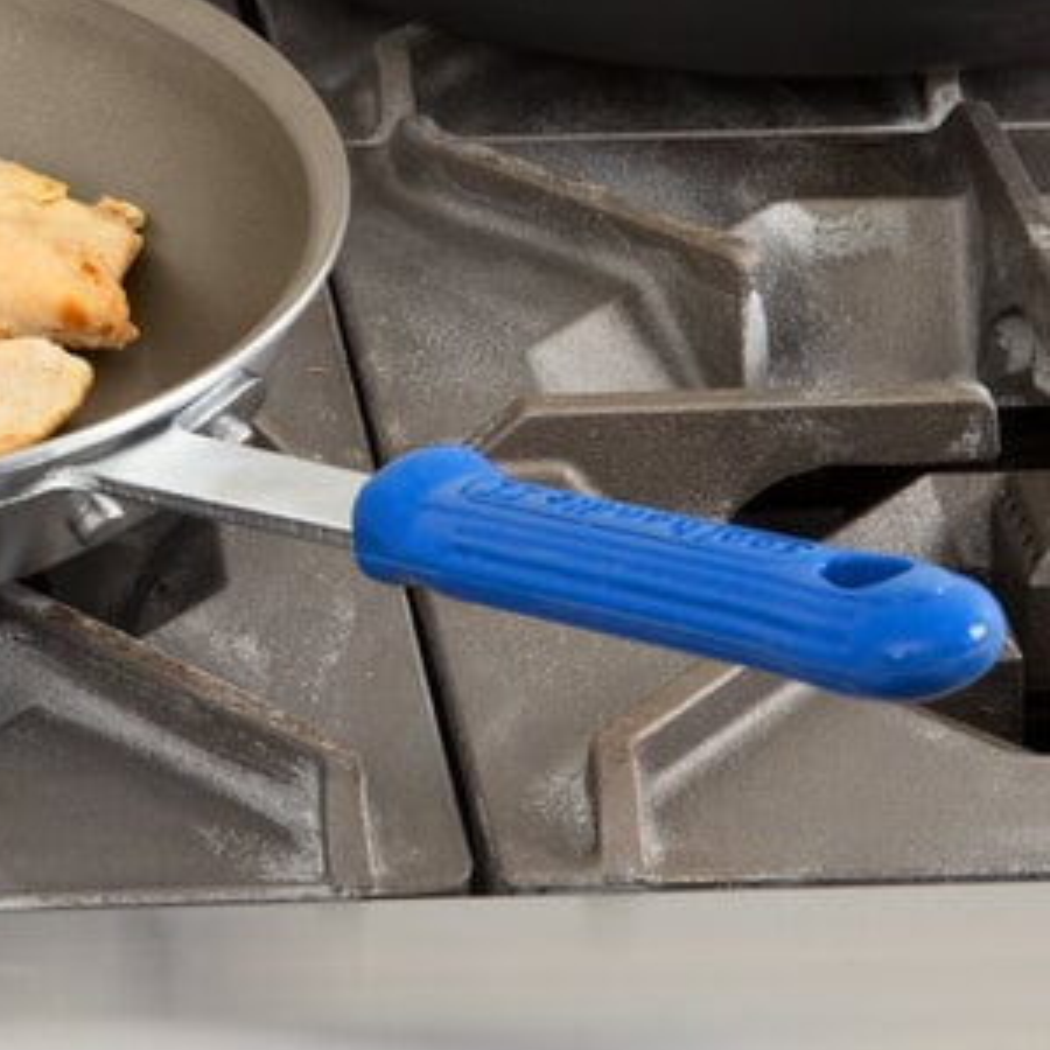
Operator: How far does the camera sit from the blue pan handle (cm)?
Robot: approximately 84.7 cm
